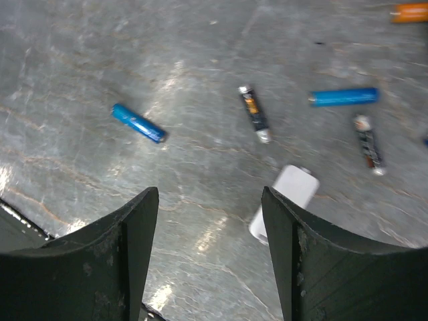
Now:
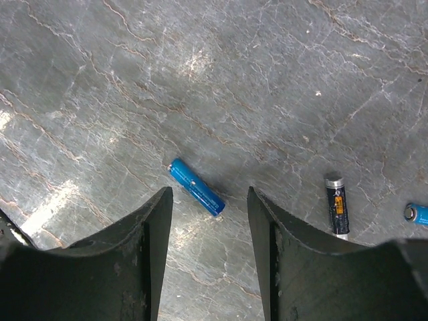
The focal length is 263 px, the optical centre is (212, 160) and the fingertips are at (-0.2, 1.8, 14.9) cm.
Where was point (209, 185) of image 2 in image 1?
[148, 120]
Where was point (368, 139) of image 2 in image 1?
[262, 48]
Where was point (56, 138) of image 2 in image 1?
[20, 115]
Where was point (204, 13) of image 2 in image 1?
out of view
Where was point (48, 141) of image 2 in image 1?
[15, 119]
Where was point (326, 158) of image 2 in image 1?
[234, 73]
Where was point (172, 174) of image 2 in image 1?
[115, 116]
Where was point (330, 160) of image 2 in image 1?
[238, 74]
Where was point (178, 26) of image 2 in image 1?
out of view
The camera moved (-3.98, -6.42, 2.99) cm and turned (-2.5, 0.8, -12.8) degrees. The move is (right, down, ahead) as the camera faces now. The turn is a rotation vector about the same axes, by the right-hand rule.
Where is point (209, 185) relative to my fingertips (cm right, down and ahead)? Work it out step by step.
Same point in image 1: (148, 120)
Lens distortion: small
Without the rotation = (148, 120) rotated by (2.5, -0.8, 12.8) degrees = (155, 94)
Shift in y = 94 − 185 = -91 px
Pixels from centre = 94 − 160 = -66 px
Depth = (focal length × move down − pixels from centre × move ahead) / shift = (263 × (-6.42) − (-66) × 2.99) / (-91) = (-1688.46 − (-197.34)) / (-91) = -1491.12 / (-91) = 16.4 cm
Right of the camera = (x − centre x) × depth / focal length = (209 − 212) × 16.4 / 263 = -0.2 cm
Down from the camera = (y − centre y) × depth / focal length = (185 − 160) × 16.4 / 263 = 1.6 cm
Offset = (right, down, depth) − fingertips = (-0.2, 1.6, 16.4) − (-0.2, 1.8, 14.9) = (0.0, -0.2, 1.5) cm
Is that point where the fingertips would close? maybe
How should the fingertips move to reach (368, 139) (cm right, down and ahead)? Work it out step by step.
Same point in image 1: (262, 48)
Lens distortion: small
Without the rotation = (262, 48) rotated by (2.5, -0.8, 12.8) degrees = (284, 48)
Shift in y = 48 − 139 = -91 px
Pixels from centre = 48 − 160 = -112 px
Depth = (focal length × move down − pixels from centre × move ahead) / shift = (263 × (-6.42) − (-112) × 2.99) / (-91) = (-1688.46 − (-334.88)) / (-91) = -1353.58 / (-91) = 14.9 cm
Right of the camera = (x − centre x) × depth / focal length = (368 − 212) × 14.9 / 263 = 8.8 cm
Down from the camera = (y − centre y) × depth / focal length = (139 − 160) × 14.9 / 263 = -1.2 cm
Offset = (right, down, depth) − fingertips = (8.8, -1.2, 14.9) − (-0.2, 1.8, 14.9) = (9.0, -3.0, 0.0) cm
Is that point where the fingertips would close? no
